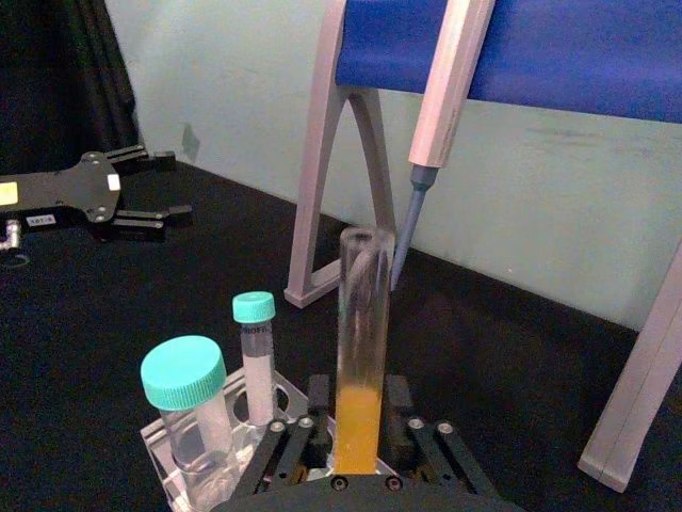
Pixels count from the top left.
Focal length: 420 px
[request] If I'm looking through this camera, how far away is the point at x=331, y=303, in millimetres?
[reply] 420 millimetres
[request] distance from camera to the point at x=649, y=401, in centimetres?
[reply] 22.9 centimetres
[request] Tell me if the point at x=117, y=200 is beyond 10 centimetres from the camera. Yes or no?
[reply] yes
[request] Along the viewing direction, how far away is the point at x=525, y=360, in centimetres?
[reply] 34.6 centimetres
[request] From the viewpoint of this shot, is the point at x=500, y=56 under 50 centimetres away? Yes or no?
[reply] yes
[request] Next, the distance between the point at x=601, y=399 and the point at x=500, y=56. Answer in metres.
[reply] 0.253 metres
